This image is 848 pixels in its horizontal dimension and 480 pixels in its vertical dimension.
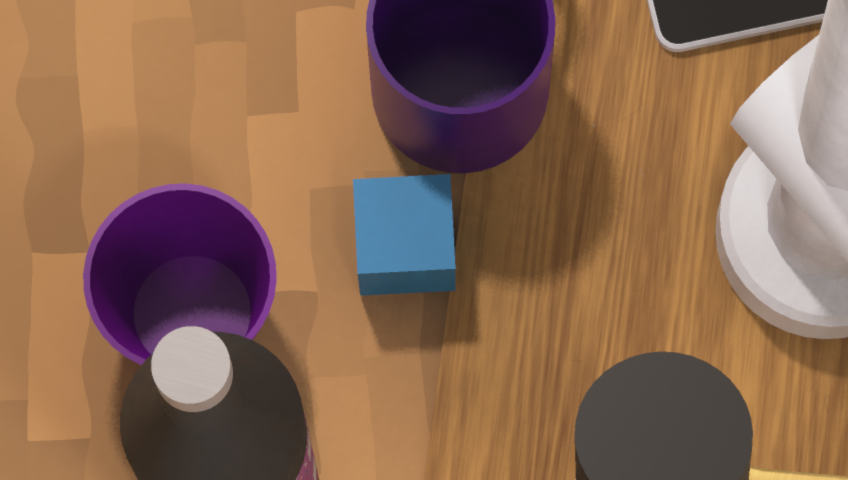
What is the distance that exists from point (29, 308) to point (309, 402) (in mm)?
140

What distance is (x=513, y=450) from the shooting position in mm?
1575

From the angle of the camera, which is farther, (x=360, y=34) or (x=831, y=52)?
(x=360, y=34)

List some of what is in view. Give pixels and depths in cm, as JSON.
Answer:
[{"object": "bottle", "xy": [215, 412], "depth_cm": 130.7}]

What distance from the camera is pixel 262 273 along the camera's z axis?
1.541 meters

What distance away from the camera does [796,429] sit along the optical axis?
5.170ft

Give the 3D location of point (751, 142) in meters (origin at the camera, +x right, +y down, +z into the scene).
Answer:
(0.139, -0.041, 1.435)

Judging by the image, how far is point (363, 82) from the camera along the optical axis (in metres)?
1.621

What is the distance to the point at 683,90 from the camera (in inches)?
63.61

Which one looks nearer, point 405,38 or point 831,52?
point 831,52

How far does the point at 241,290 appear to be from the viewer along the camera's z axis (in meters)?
1.592

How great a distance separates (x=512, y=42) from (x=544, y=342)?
0.482 ft

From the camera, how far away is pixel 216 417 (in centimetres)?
131.5

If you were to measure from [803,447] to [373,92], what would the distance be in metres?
0.260

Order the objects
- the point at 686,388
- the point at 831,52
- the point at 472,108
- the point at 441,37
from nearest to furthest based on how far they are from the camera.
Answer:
the point at 686,388
the point at 831,52
the point at 472,108
the point at 441,37

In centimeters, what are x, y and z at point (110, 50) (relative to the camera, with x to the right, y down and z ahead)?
(-15.1, -9.1, 162.5)

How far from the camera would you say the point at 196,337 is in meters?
1.283

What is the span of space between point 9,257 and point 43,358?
2.05 inches
